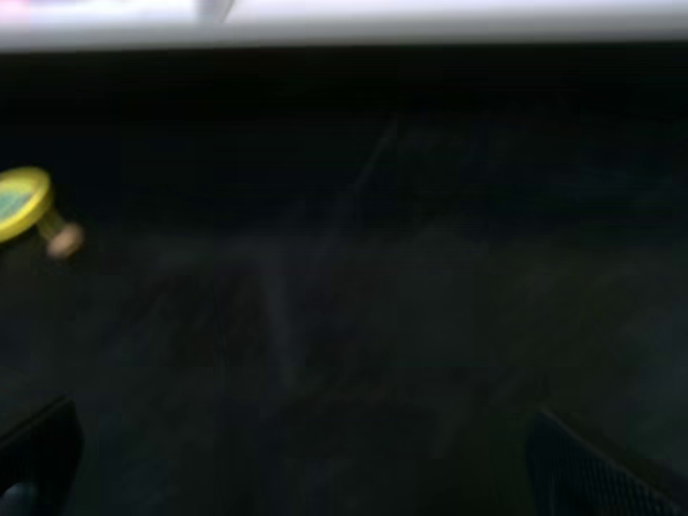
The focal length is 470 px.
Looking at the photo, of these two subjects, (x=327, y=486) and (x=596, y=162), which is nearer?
(x=327, y=486)

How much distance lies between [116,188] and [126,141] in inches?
1.88

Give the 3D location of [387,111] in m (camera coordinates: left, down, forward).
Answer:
(-0.028, -0.098, 0.317)

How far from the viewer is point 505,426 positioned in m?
0.188

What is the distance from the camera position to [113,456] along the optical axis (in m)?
0.182

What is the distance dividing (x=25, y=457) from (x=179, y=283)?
0.167m

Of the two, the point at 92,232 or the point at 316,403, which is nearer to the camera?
the point at 316,403

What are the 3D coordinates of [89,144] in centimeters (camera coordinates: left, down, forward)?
(17.8, -8.0, 31.4)

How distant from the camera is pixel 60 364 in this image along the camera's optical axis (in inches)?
8.19

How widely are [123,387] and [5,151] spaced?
0.226 meters

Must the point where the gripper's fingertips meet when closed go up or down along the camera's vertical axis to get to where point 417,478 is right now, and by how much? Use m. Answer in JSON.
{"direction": "down", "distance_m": 0.050}

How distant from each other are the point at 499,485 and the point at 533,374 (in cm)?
4.8

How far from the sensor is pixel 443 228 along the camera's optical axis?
9.92 inches

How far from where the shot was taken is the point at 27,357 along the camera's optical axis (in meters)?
0.211

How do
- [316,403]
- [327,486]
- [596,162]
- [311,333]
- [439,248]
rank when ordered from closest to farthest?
[327,486] → [316,403] → [311,333] → [439,248] → [596,162]

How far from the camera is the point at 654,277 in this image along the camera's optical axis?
0.230m

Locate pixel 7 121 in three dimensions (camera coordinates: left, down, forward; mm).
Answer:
(257, -105, 337)

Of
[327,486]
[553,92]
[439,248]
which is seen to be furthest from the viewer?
[553,92]

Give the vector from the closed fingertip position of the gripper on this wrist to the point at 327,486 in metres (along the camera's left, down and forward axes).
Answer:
(-0.002, 0.054, 0.076)

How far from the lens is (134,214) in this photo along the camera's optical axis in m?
0.269

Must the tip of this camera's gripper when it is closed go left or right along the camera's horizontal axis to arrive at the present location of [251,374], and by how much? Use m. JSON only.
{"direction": "left", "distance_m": 0.032}

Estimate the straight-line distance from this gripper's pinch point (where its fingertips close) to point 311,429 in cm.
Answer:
9.7

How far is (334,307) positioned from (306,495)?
8.3 centimetres

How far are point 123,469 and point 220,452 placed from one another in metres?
0.039

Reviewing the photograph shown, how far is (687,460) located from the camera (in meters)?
0.178

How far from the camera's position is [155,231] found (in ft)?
0.850
